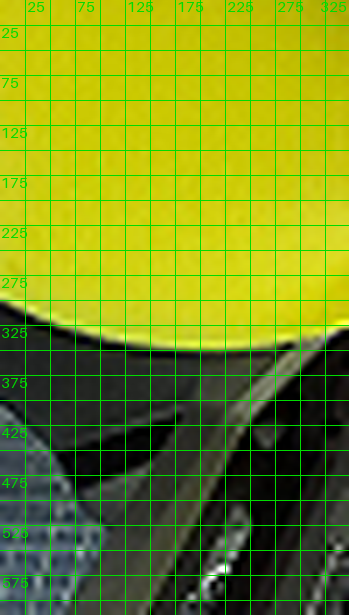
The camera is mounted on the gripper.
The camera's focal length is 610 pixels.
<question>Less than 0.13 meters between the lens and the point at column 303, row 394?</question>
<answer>no</answer>
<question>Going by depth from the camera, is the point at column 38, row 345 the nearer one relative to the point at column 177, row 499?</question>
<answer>no</answer>
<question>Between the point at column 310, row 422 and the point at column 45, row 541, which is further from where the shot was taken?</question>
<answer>point at column 45, row 541</answer>
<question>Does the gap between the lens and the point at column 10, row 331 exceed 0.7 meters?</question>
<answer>no</answer>
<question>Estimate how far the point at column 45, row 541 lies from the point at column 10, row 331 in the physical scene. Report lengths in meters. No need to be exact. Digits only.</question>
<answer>0.61</answer>
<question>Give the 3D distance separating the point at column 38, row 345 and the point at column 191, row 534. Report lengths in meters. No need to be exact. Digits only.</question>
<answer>0.25</answer>
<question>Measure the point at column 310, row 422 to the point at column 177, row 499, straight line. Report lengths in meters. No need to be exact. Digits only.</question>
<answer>0.06</answer>
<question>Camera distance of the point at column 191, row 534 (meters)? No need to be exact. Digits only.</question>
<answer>0.25</answer>
